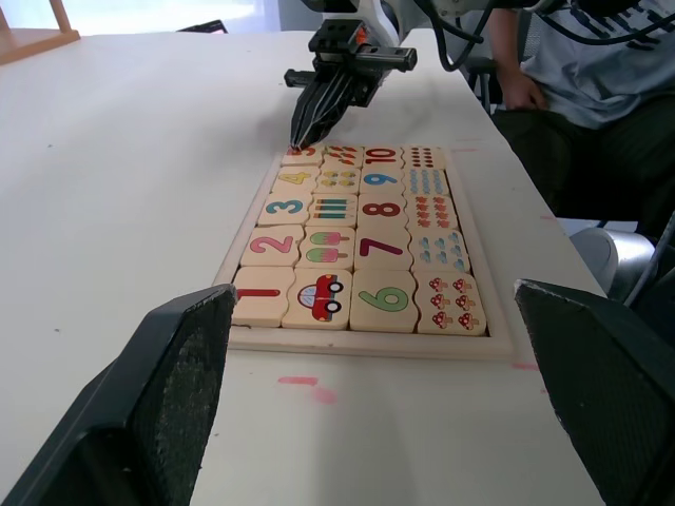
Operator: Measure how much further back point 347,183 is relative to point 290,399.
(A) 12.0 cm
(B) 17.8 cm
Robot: A
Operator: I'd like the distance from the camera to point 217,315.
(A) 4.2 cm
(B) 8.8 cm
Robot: B
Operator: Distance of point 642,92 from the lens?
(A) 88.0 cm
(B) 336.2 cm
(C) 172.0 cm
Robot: A
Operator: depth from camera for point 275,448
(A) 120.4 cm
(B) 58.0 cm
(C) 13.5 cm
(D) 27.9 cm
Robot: C
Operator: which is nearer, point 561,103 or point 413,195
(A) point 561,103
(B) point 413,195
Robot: B
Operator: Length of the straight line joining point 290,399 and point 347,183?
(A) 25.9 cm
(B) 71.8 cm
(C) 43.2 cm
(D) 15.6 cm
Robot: D
